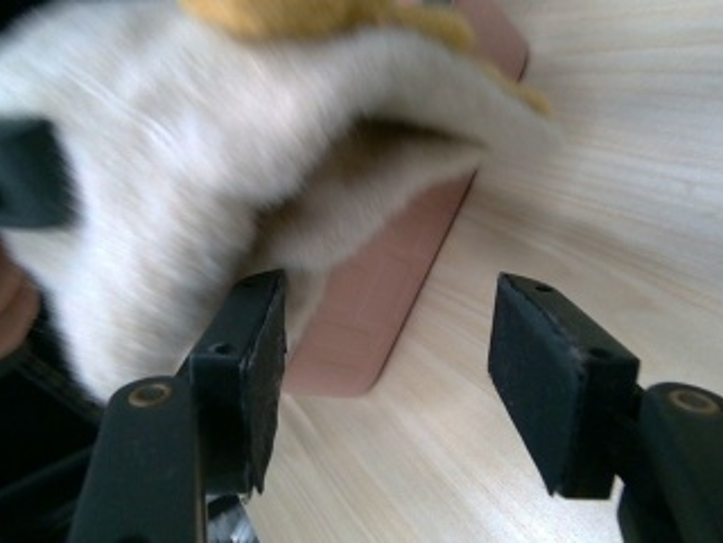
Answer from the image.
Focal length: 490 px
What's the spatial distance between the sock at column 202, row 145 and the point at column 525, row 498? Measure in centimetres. about 20.1 centimetres
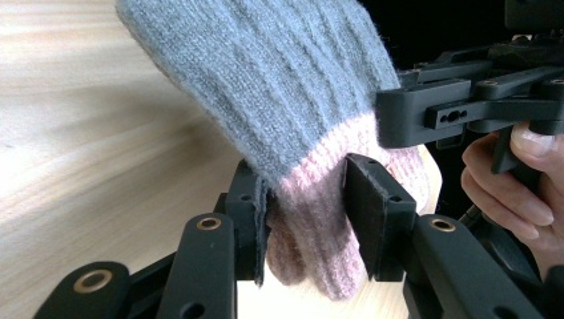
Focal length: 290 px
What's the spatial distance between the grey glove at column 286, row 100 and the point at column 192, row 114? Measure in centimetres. about 10.6 centimetres
